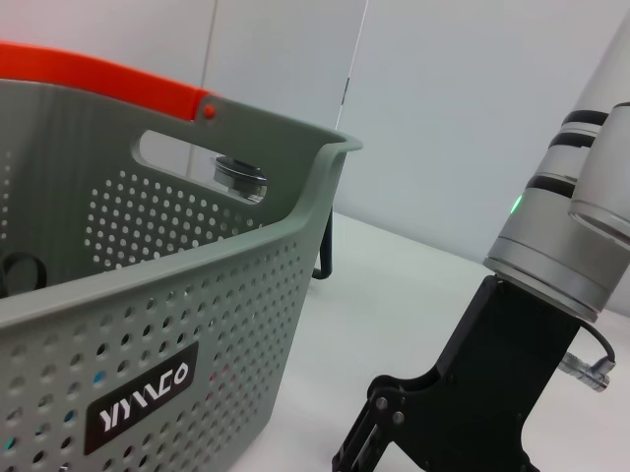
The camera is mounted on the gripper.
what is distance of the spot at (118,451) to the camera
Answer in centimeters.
21.9 centimeters.
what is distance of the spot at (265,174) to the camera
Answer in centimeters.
39.1 centimeters.
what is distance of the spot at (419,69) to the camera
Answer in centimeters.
87.0 centimeters.
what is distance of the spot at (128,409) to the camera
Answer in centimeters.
21.5 centimeters.
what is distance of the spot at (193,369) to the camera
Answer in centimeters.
24.8 centimeters.
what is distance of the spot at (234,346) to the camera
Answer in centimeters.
27.7 centimeters.
